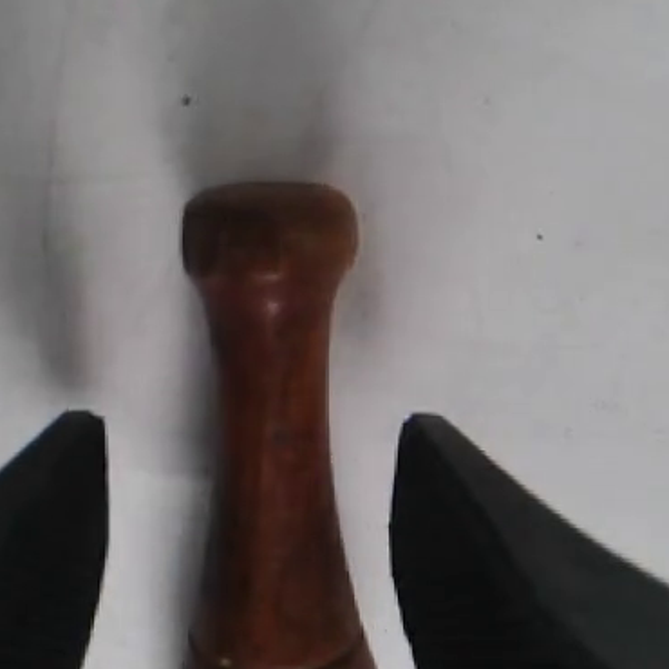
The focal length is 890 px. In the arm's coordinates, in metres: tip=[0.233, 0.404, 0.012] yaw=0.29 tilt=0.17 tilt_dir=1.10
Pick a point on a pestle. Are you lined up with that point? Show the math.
Pestle: at (275, 472)
Spot straight below the gripper: (252, 525)
Offset right in the image ≈ 0.003 m
Offset up in the image ≈ 0.009 m
Image right, in the arm's axes = (cos(yaw), sin(yaw)) = (cos(0.29), sin(0.29)) = (0.958, 0.286)
Image up, in the arm's axes = (-sin(yaw), cos(yaw)) = (-0.286, 0.958)
Move = offset right × image right + offset up × image up = 0.003 × (0.958, 0.286) + 0.009 × (-0.286, 0.958) = (0.000, 0.009) m
Goal = tip + move = (0.233, 0.404) + (0.000, 0.009) = (0.233, 0.413) m
Distance to move = √(0.000² + 0.009²) = 0.009 m
Lined up (within 0.02 m)? 0.009 < 0.02, so yes
